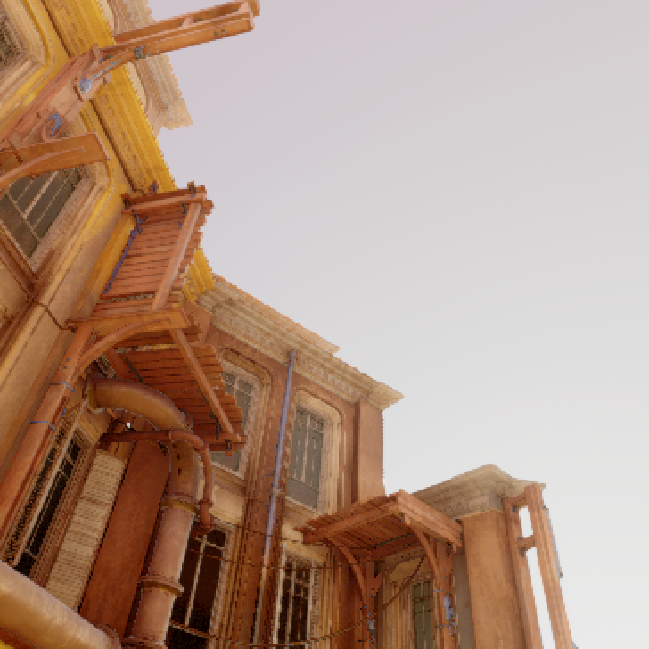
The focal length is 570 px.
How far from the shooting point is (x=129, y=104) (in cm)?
1033

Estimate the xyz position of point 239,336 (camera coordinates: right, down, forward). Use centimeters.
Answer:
(-216, 31, 1387)

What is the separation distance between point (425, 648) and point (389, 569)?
1.62m

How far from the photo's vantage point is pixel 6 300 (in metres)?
7.46

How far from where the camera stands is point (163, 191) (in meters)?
11.6

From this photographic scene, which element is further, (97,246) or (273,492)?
(273,492)

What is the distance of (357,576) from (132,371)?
6.40m

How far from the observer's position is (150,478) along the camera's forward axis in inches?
396

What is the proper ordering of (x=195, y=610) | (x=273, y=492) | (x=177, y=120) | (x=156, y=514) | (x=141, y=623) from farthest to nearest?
1. (x=177, y=120)
2. (x=195, y=610)
3. (x=273, y=492)
4. (x=156, y=514)
5. (x=141, y=623)

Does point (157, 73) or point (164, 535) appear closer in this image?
point (164, 535)

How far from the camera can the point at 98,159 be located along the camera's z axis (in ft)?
22.8

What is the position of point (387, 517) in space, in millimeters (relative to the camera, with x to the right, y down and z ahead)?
(1177, 3834, 11341)

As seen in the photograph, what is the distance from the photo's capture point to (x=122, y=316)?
8265 mm

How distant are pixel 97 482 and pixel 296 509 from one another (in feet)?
16.1

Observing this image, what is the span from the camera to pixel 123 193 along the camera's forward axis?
35.0 ft

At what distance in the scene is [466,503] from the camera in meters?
11.6

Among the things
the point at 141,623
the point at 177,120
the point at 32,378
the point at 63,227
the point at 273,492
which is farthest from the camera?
the point at 177,120

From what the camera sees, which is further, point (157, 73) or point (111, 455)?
point (157, 73)

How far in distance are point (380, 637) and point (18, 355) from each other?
8.94 m

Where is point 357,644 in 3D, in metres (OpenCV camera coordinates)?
(0.58, 6.29, 11.13)

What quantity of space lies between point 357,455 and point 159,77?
41.9 ft

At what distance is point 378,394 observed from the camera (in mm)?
15817

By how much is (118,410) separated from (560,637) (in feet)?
26.5
